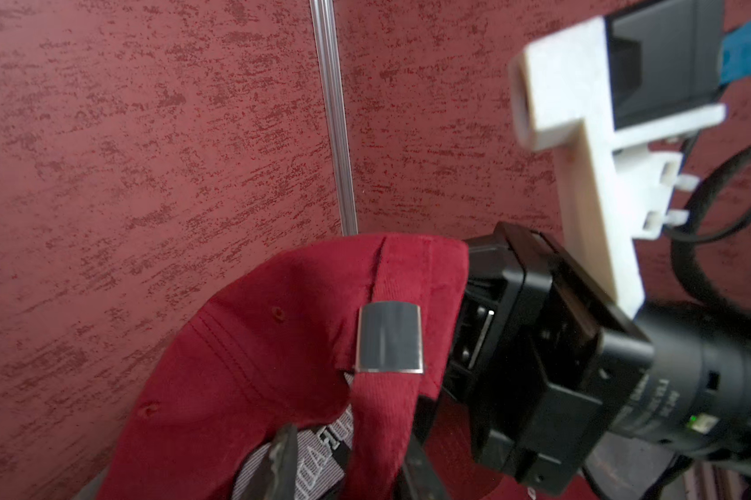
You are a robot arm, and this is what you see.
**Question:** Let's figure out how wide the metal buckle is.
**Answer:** approx. 1.7 centimeters

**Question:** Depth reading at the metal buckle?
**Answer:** approx. 8.1 centimeters

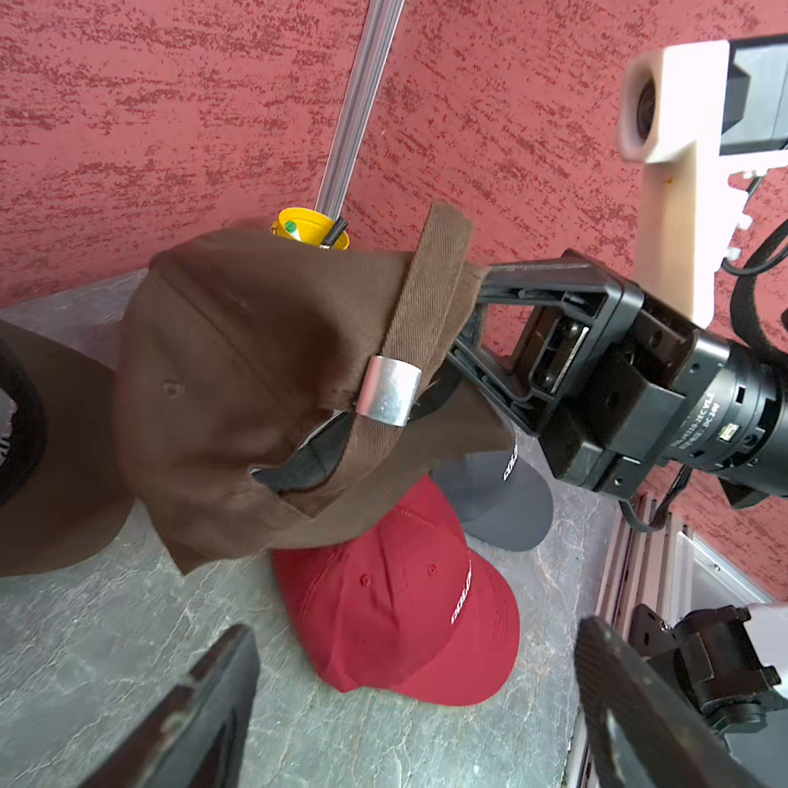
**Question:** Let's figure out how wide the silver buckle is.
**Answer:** approx. 1.8 centimeters

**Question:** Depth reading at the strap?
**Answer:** approx. 15.2 centimeters

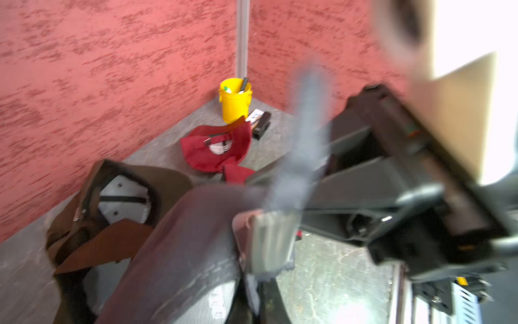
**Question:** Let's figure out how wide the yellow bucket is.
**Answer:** approx. 10.5 centimeters

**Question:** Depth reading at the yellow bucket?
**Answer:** approx. 59.3 centimeters

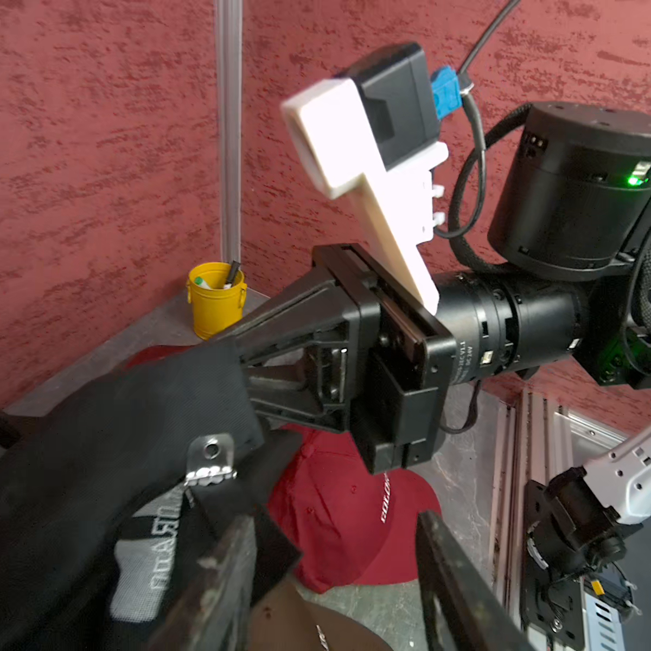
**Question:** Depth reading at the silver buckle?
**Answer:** approx. 13.7 centimeters

